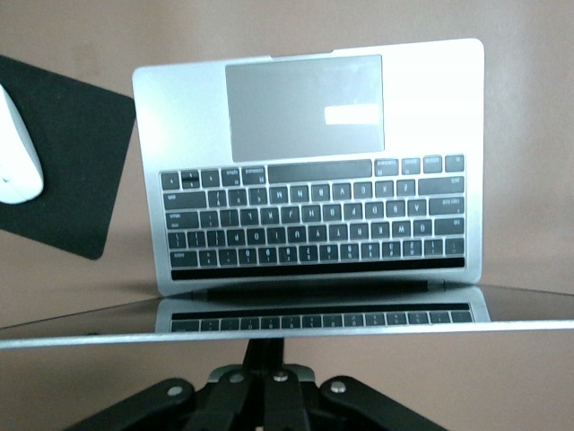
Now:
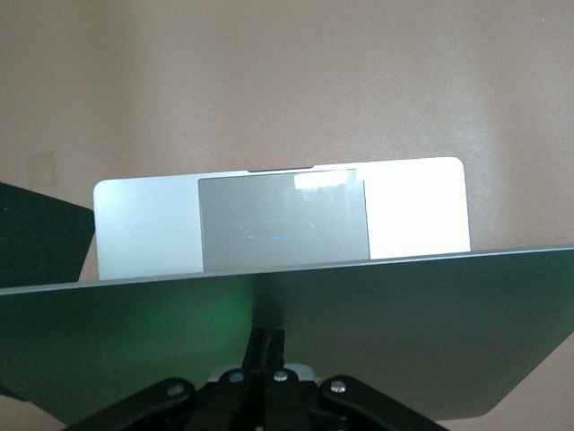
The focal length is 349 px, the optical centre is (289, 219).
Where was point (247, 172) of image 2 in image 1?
[270, 59]
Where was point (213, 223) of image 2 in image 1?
[239, 108]
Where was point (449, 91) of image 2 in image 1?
out of view
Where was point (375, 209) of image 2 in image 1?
[392, 96]
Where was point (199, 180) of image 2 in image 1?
[226, 67]
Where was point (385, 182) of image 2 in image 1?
[403, 69]
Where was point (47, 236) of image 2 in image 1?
[95, 122]
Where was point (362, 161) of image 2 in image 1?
[382, 47]
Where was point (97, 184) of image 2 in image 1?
[134, 72]
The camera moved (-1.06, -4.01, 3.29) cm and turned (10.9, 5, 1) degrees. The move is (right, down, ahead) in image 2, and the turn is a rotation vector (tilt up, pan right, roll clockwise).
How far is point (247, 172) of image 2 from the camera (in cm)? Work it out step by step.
Same point in image 1: (270, 59)
Lens distortion: small
Without the rotation = (270, 59) rotated by (-10.9, -5, -1) degrees = (239, 133)
Shift in y = 133 - 172 = -39 px
Pixels from centre = 133 - 219 = -86 px
Depth = (focal length × move down - pixels from centre × move ahead) / shift = (349 × (-4.01) - (-86) × 3.29) / (-39) = (-1399.49 - (-282.94)) / (-39) = -1116.55 / (-39) = 28.6 cm
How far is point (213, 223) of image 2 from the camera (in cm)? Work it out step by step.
Same point in image 1: (239, 108)
Lens distortion: small
Without the rotation = (239, 108) rotated by (-10.9, -5, -1) degrees = (209, 178)
Shift in y = 178 - 223 = -45 px
Pixels from centre = 178 - 219 = -41 px
Depth = (focal length × move down - pixels from centre × move ahead) / shift = (349 × (-4.01) - (-41) × 3.29) / (-45) = (-1399.49 - (-134.89)) / (-45) = -1264.6 / (-45) = 28.1 cm
